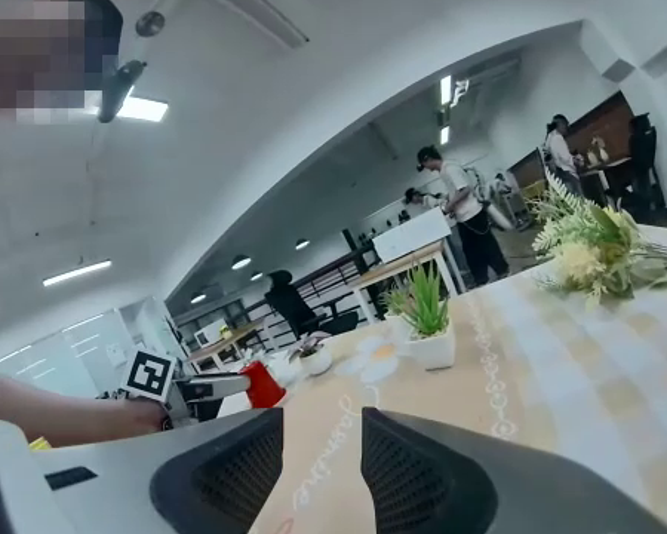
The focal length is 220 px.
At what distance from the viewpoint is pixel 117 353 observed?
3.09 metres

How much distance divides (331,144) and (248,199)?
50.45 inches

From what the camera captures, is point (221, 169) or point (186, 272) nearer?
point (221, 169)

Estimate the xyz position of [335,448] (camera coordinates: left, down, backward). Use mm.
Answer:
(-4, 183, -184)

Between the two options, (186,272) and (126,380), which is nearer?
(126,380)

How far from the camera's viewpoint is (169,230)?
3759mm

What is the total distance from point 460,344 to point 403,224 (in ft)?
5.63

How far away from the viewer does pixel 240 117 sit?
2.65m

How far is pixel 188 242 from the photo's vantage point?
11.775 feet

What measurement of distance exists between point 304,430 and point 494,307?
0.34 meters

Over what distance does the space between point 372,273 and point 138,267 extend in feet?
17.27

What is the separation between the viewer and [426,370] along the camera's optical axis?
0.828 feet

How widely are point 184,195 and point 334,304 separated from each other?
3210mm

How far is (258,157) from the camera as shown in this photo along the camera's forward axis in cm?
268.8

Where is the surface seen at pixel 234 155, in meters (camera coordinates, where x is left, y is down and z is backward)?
(1.318, -1.566, -2.816)

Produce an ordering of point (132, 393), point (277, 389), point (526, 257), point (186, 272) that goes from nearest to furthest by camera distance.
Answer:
point (132, 393)
point (277, 389)
point (526, 257)
point (186, 272)

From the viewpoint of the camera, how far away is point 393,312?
0.39m

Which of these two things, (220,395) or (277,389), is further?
(277,389)

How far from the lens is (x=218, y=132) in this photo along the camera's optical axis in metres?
2.81

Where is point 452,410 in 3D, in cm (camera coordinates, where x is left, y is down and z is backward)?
(-11.3, 12.8, -16.9)

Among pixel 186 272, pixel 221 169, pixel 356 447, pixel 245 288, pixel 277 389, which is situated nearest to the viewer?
pixel 356 447

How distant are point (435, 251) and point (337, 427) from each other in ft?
4.96

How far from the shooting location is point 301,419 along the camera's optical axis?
0.26 metres
